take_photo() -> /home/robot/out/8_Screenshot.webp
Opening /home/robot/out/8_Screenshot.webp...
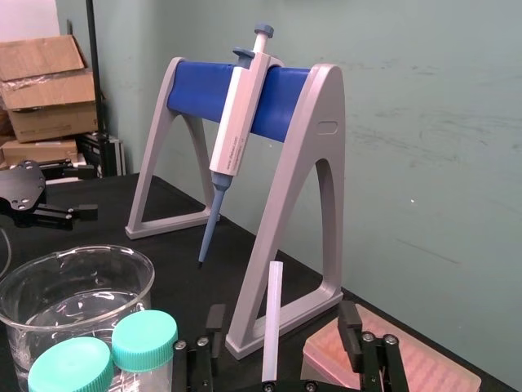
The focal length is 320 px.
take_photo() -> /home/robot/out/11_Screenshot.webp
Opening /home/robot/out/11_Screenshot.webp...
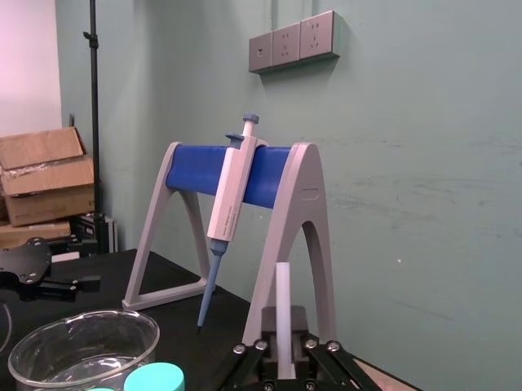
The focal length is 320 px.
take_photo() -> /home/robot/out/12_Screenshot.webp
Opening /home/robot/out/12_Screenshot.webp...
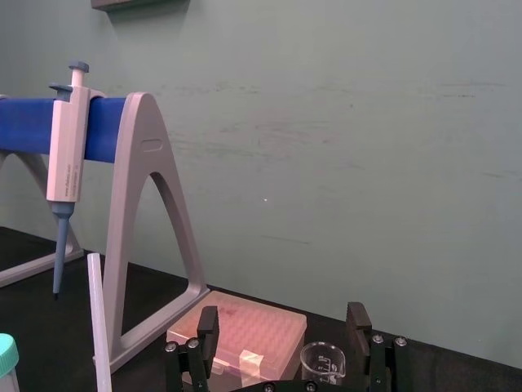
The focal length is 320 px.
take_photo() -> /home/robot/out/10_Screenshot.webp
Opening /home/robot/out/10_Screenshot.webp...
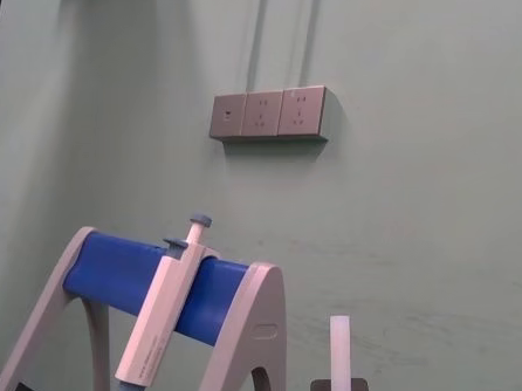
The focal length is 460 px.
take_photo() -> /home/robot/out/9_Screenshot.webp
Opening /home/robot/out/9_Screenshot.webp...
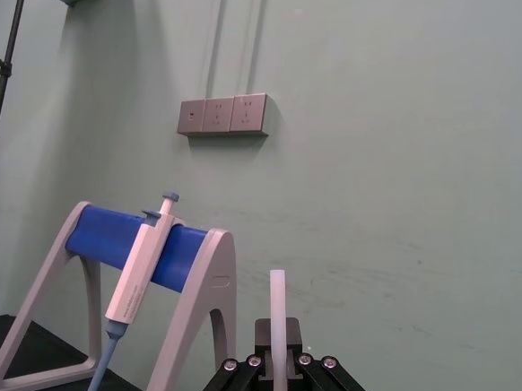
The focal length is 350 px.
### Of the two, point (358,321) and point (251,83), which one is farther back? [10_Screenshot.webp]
Point (251,83)

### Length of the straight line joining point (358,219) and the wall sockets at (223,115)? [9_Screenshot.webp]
406 mm

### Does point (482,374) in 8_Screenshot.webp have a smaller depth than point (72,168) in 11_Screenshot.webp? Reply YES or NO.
YES

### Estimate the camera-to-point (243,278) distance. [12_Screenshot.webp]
805 mm

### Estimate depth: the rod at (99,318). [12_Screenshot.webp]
177 mm

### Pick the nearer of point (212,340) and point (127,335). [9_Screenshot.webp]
Point (212,340)

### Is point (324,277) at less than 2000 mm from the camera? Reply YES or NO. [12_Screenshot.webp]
YES

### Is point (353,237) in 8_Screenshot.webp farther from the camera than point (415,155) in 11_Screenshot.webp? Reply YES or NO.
YES

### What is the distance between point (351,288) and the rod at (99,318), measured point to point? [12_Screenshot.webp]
592 mm

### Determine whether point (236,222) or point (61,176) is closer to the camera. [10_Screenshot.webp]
Point (236,222)

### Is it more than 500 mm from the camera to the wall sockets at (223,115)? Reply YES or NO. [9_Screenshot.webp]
YES

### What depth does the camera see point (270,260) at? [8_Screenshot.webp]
292 mm

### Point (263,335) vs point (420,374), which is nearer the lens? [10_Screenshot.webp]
Point (263,335)

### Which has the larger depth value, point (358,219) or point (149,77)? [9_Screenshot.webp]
Point (149,77)

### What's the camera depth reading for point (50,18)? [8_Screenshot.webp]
2158 mm

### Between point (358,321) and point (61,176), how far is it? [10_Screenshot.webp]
1001 mm

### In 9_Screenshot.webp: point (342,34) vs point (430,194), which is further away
Point (342,34)

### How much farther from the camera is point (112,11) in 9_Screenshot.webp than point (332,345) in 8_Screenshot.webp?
985 mm

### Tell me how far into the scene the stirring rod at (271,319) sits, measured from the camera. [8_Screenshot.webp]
150 mm

